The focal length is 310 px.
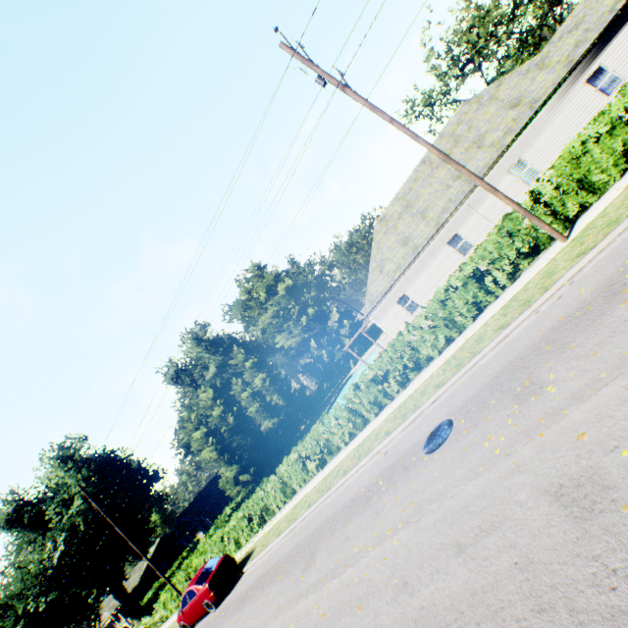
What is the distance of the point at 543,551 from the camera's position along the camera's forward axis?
12.1 feet

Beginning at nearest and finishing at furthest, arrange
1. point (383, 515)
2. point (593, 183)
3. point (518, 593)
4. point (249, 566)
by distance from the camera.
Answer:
point (518, 593), point (383, 515), point (593, 183), point (249, 566)

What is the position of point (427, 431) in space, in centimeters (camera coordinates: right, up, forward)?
(321, -332, 889)

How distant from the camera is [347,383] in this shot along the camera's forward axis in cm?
4506

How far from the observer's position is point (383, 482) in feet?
29.5

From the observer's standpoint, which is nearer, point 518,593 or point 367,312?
point 518,593

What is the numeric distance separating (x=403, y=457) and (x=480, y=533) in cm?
437

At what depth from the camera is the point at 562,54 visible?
16.7m

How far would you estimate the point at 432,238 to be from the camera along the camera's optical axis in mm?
20031

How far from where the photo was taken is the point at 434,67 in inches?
1790

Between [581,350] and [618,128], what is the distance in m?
8.46

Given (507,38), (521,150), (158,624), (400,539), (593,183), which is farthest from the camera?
(507,38)

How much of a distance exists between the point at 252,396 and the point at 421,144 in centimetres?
4033

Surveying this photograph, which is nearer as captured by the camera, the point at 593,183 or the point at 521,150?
the point at 593,183

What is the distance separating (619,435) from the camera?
12.8 feet

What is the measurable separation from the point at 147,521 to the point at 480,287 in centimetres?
4883

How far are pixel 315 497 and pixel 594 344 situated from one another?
1207cm

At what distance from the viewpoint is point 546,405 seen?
5.43 meters

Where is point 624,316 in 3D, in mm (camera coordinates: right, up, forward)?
(5278, -42, 5336)

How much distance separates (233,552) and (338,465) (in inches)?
482

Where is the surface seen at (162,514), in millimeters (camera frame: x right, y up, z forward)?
(-33374, -44175, 69125)

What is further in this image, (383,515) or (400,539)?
(383,515)

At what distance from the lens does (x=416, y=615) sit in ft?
15.1
